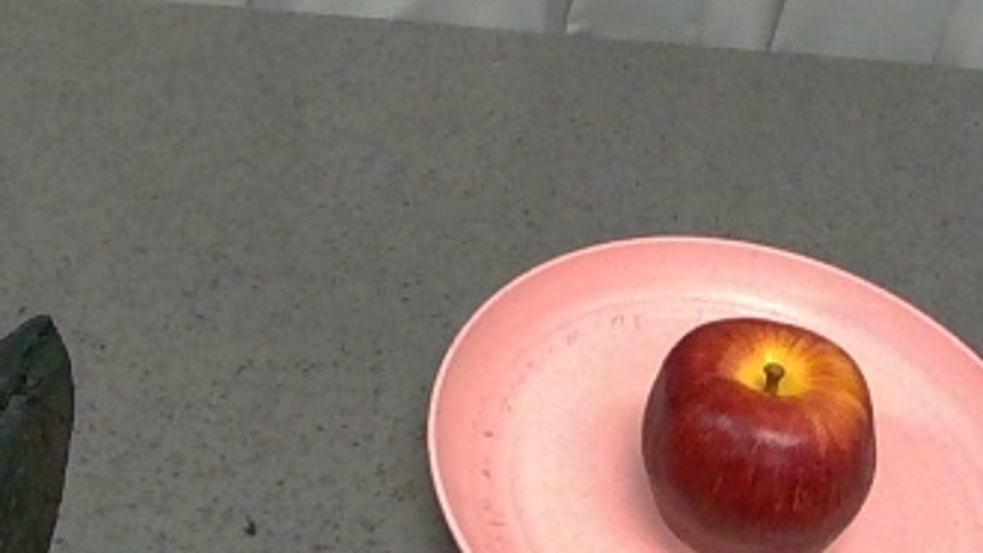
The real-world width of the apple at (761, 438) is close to 7.4 cm.
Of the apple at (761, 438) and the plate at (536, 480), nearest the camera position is the apple.
